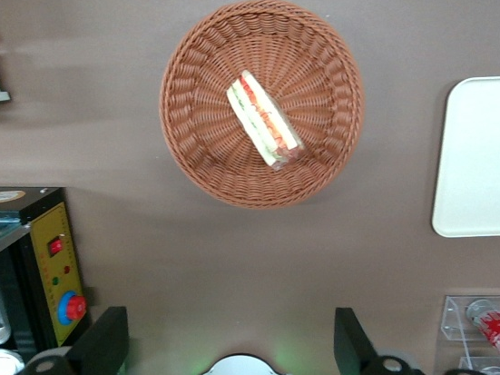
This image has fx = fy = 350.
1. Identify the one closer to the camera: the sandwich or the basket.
the sandwich
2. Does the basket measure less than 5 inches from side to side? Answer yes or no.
no
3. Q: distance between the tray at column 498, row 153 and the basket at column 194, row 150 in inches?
approx. 19.4 inches
